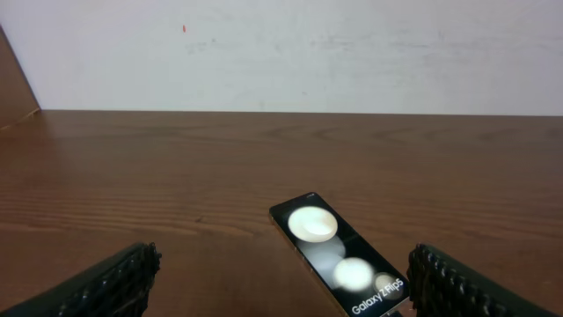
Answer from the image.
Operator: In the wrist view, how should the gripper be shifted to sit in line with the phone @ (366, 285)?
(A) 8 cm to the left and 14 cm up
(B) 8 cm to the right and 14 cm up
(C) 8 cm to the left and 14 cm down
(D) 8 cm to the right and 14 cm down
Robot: D
